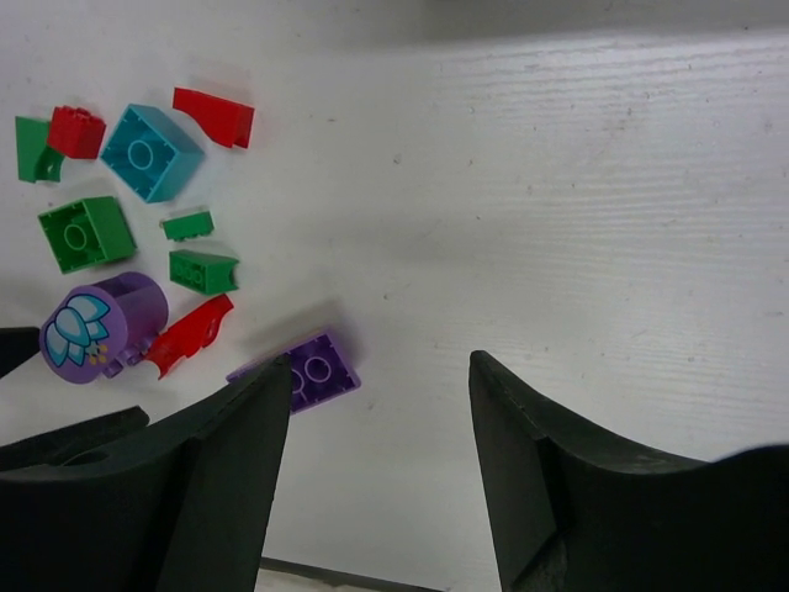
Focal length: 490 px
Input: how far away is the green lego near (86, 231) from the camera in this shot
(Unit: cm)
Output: 24.1 centimetres
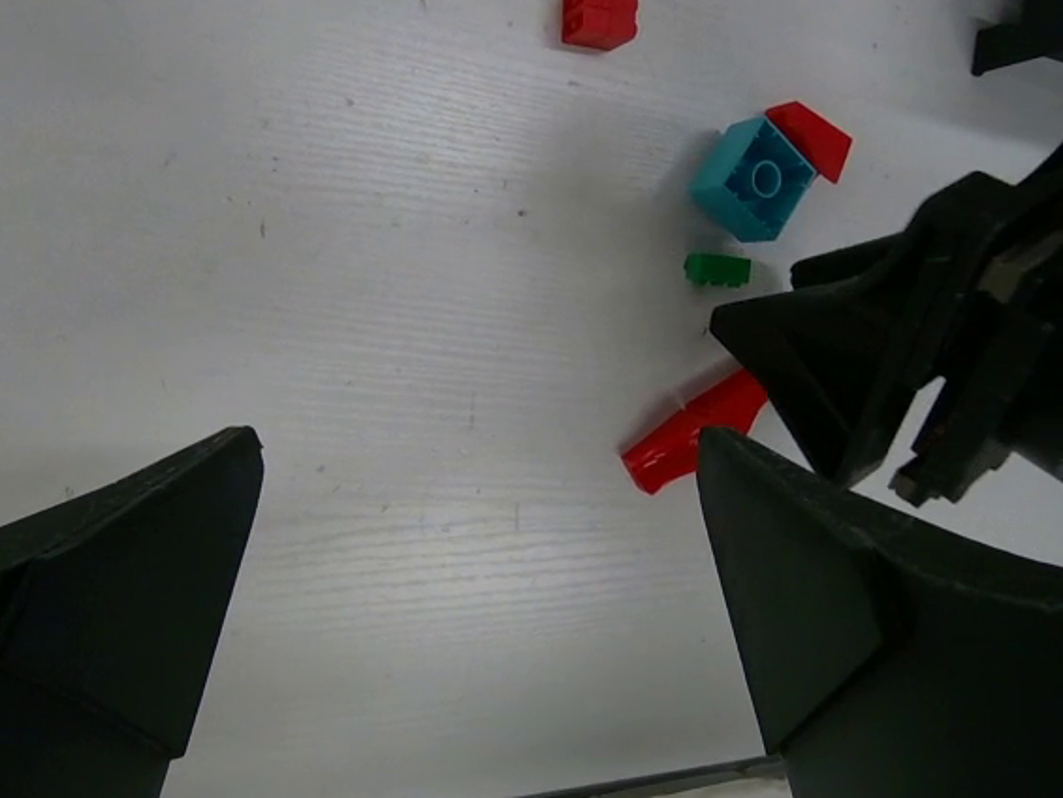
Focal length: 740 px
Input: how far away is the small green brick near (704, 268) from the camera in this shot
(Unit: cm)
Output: 27.4 centimetres
